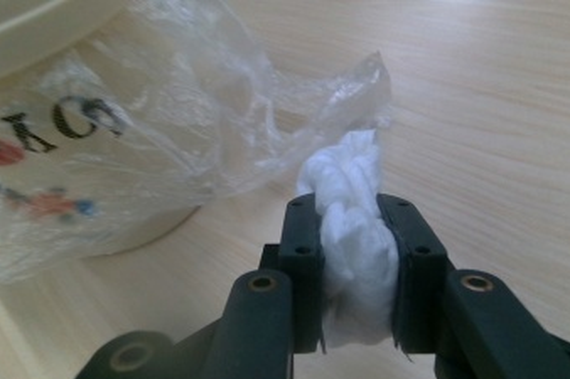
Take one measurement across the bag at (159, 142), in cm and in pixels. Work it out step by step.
Physical size ≈ 8.5 cm
Edge pixels: (105, 27), (192, 210)
Size in the image = √((192 - 105)² + (210 - 27)²) = 203 px
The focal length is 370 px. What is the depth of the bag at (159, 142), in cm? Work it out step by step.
Distance = focal length · physical size / size in the image = 370 · 8.5 / 203 = 15.5 cm
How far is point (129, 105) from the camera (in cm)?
15.8
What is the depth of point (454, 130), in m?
0.233
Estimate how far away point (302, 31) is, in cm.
34.7
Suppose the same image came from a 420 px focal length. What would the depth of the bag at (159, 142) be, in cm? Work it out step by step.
Distance = focal length · physical size / size in the image = 420 · 8.5 / 203 = 17.6 cm
